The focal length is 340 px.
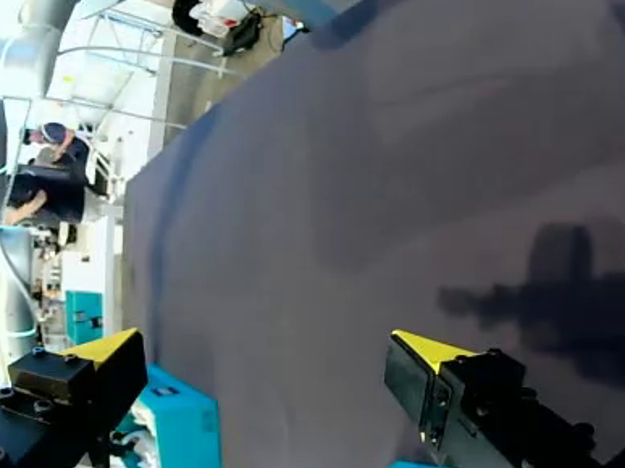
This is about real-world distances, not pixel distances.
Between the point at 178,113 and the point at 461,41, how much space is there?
2848 mm

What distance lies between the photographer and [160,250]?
2.820 ft

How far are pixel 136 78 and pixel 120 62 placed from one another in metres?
0.662

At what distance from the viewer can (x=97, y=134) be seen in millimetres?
4009

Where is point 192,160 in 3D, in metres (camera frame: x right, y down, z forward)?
(-0.284, -0.175, 0.767)

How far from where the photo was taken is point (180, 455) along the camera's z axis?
536 mm

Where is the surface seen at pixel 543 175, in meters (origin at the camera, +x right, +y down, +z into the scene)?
(0.232, -0.052, 0.280)

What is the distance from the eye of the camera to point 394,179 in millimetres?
401

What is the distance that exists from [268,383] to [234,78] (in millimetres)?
2087

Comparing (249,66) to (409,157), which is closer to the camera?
(409,157)

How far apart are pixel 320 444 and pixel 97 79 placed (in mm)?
4204

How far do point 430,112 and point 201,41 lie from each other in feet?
8.254

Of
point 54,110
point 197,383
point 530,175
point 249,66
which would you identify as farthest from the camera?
point 54,110

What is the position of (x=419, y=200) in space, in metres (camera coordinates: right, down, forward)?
(0.123, -0.036, 0.378)

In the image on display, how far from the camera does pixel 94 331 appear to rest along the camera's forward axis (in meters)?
1.426

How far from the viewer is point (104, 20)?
2339 millimetres

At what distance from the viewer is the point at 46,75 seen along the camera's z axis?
41.2 cm

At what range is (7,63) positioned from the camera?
13.51 inches

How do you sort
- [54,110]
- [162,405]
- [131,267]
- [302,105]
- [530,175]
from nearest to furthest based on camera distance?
[530,175], [302,105], [162,405], [131,267], [54,110]

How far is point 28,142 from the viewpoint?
8.282ft

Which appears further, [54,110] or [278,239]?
[54,110]

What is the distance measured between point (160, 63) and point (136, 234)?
2.716m

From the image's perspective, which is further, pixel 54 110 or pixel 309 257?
pixel 54 110
